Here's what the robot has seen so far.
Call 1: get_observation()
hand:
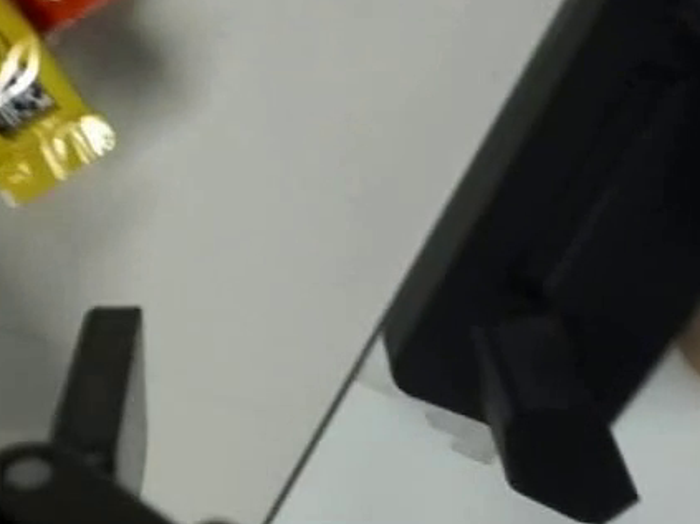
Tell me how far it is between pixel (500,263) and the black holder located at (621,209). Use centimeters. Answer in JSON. {"answer_cm": 2.9}
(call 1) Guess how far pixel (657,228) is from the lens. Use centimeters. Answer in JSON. {"answer_cm": 28.1}
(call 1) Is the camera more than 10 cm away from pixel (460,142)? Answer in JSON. {"answer": true}
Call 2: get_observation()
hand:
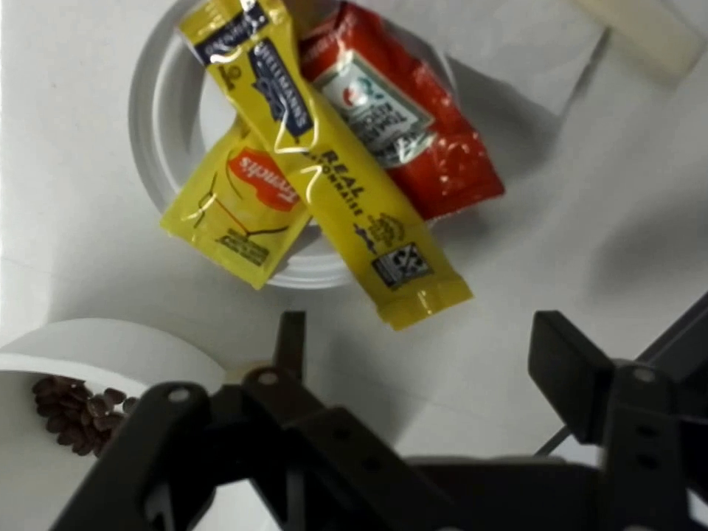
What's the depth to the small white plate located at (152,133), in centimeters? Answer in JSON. {"answer_cm": 16.6}
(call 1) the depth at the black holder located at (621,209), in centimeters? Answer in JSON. {"answer_cm": 27.7}
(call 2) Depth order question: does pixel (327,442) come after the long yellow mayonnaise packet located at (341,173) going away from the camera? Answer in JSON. {"answer": false}
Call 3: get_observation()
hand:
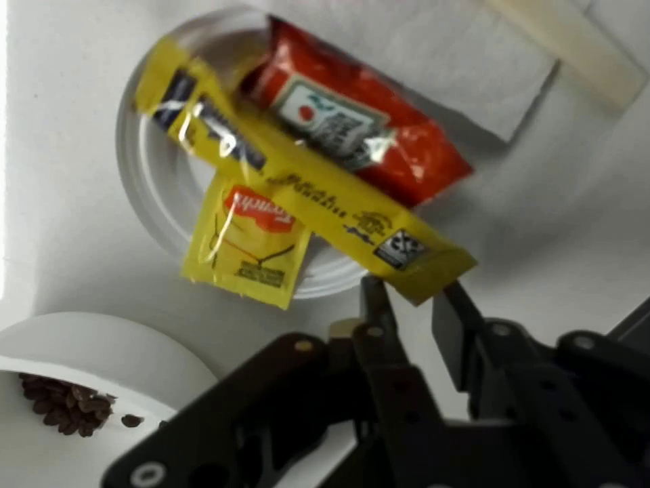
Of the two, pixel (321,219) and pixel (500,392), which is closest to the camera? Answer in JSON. {"answer": "pixel (500,392)"}
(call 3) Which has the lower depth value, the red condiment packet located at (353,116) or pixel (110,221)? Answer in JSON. {"answer": "red condiment packet located at (353,116)"}
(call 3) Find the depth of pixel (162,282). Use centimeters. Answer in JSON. {"answer_cm": 19.8}
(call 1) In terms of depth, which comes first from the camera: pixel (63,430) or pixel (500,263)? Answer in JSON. {"answer": "pixel (63,430)"}
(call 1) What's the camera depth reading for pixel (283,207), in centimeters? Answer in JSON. {"answer_cm": 29.3}
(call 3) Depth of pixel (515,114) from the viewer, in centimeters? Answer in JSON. {"answer_cm": 14.1}
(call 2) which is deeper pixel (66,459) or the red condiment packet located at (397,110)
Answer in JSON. {"answer": "pixel (66,459)"}
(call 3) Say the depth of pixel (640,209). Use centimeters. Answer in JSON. {"answer_cm": 16.2}
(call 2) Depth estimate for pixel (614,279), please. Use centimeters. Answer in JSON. {"answer_cm": 18.8}
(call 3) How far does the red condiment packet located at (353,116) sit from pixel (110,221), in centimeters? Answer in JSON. {"answer_cm": 10.4}
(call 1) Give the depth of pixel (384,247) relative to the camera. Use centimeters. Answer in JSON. {"answer_cm": 30.1}
